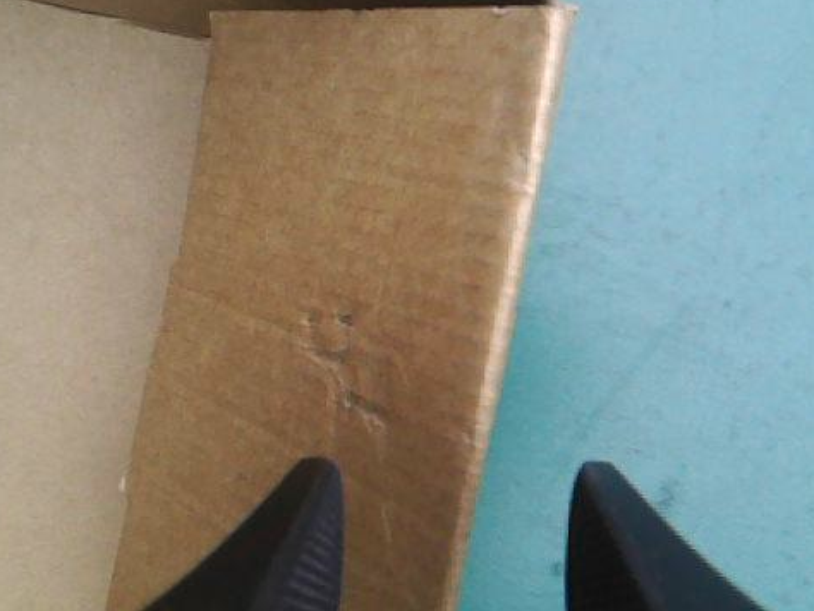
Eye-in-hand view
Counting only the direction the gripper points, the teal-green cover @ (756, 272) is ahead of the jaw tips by 0.123 metres.
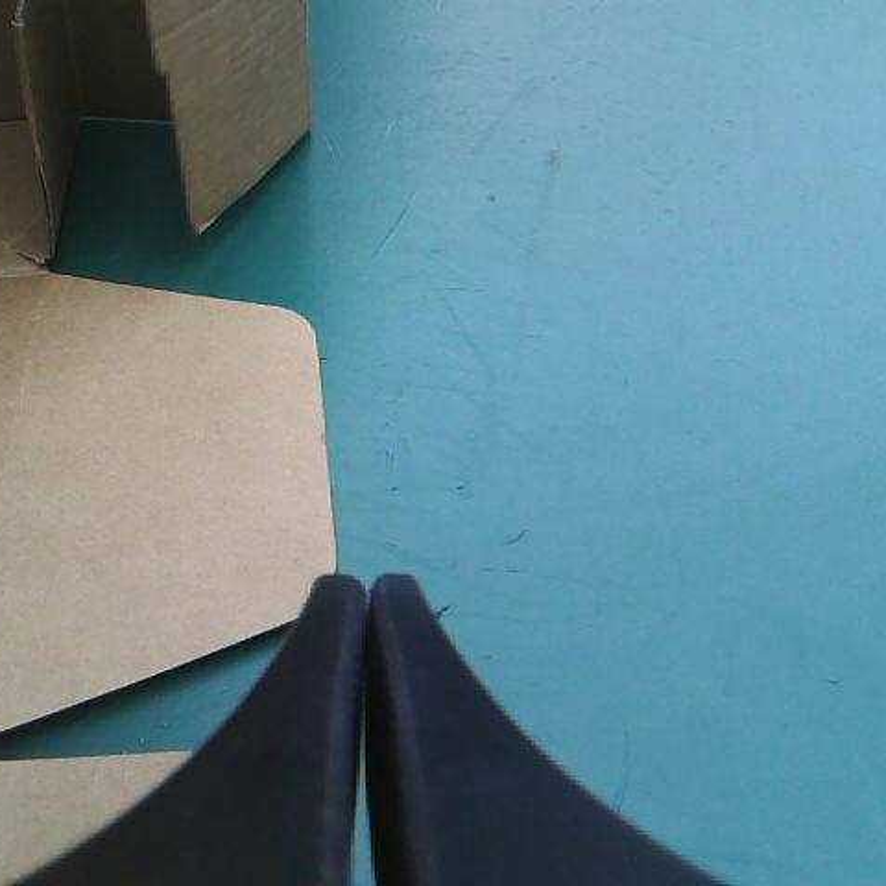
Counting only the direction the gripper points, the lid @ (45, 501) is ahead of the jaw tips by 0.145 metres.
